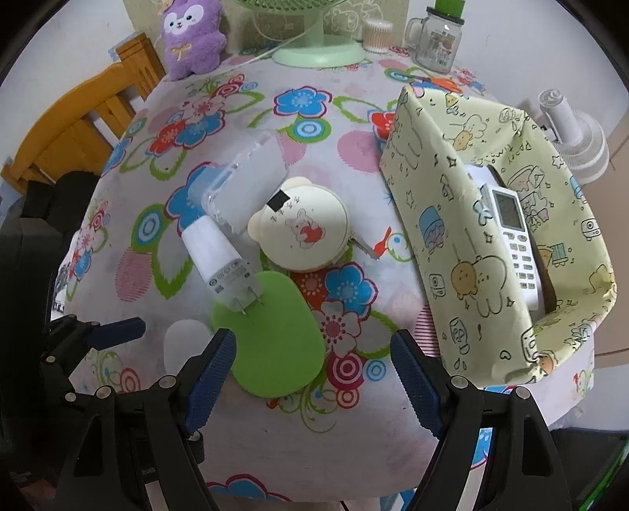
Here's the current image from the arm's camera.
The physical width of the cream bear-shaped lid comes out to 0.07m.
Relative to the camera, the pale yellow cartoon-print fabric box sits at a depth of 0.09m.
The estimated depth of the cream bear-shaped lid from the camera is 0.18m.
